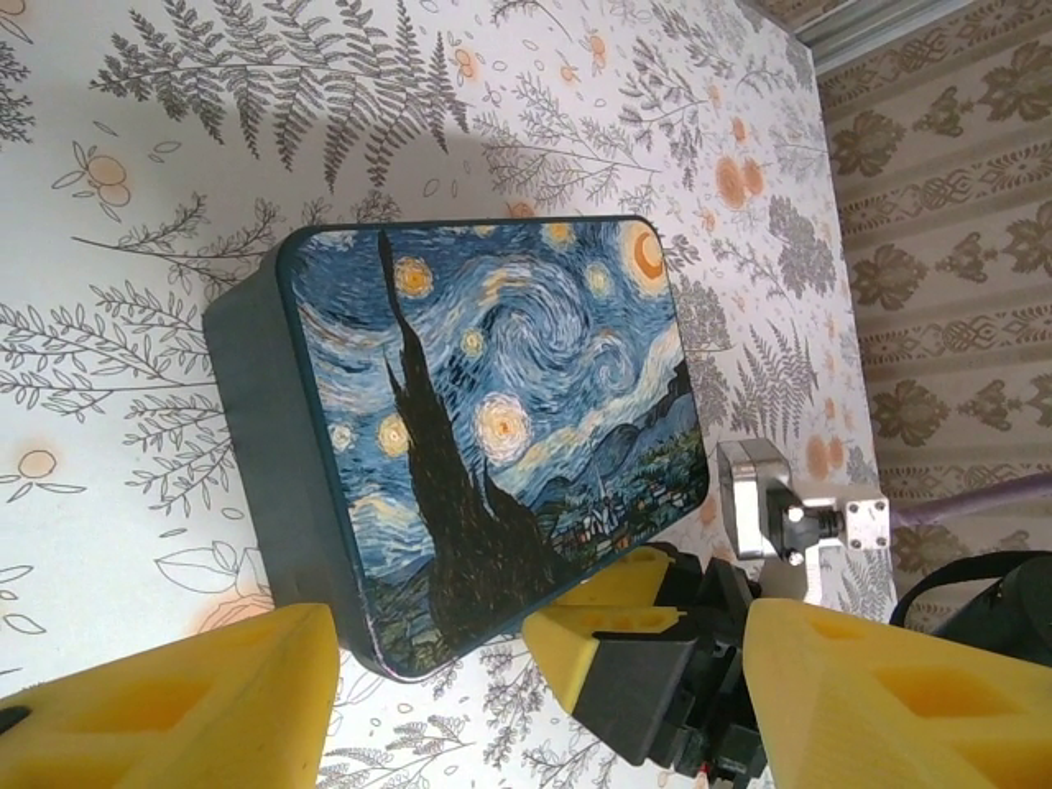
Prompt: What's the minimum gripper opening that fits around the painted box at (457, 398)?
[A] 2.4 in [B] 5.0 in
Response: [B] 5.0 in

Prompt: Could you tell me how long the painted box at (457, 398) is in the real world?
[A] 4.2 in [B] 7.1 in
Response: [B] 7.1 in

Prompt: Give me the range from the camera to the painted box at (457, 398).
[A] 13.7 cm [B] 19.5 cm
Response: [B] 19.5 cm

